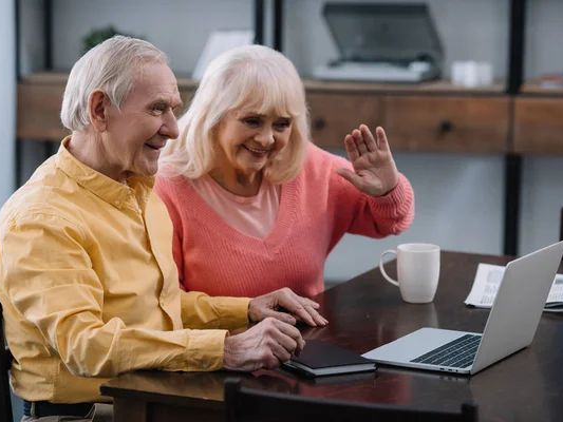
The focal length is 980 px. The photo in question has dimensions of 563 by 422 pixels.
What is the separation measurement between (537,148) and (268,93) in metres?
1.91

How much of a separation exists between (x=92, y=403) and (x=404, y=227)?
1.04 meters

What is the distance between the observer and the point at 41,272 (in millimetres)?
1527

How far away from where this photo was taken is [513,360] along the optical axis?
5.41ft

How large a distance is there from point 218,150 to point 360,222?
453 mm

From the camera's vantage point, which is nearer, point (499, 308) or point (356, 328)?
point (499, 308)

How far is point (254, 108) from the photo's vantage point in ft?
7.17

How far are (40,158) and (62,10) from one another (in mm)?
712

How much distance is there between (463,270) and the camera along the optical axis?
7.73 ft

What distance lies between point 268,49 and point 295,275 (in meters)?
0.53

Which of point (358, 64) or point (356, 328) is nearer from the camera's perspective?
point (356, 328)

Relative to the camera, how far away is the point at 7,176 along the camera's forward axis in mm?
4277

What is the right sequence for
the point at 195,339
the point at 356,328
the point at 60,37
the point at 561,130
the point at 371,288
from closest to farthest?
the point at 195,339 → the point at 356,328 → the point at 371,288 → the point at 561,130 → the point at 60,37

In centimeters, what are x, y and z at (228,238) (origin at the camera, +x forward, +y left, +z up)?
(220, 12, -6)

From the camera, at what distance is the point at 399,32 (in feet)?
13.4

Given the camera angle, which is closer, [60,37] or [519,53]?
[519,53]

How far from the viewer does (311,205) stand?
2344 mm

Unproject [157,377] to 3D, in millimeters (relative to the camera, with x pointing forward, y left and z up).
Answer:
(1505, 191, -257)

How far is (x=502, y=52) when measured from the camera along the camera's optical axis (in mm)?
4206

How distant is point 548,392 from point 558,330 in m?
0.40

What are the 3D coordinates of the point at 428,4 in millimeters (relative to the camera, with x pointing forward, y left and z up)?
(4243, -638, 897)

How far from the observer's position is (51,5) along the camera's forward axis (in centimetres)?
460

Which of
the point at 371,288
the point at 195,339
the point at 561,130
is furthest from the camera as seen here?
the point at 561,130
